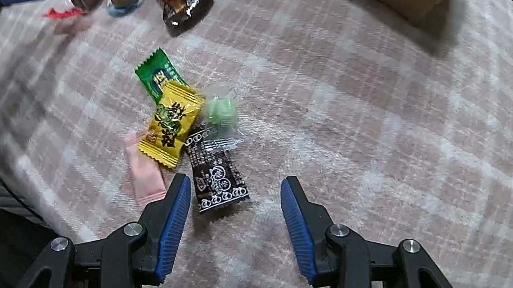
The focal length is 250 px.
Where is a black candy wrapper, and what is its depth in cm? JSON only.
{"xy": [217, 180], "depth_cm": 13.1}
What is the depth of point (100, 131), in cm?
16.2
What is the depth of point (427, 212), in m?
0.112
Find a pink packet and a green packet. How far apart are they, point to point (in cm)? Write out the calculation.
Pink packet: at (148, 176), depth ≈ 14.4 cm
Green packet: at (156, 74), depth ≈ 16.0 cm
Offset across the image ≈ 6.4 cm
Depth offset = 16.0 − 14.4 = 1.6 cm
Total distance = √(offset across the image² + depth offset²) = √(6.4² + 1.6²) = 6.6 cm
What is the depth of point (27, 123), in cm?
17.9
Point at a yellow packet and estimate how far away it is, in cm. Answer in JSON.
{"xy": [174, 123], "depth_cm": 14.4}
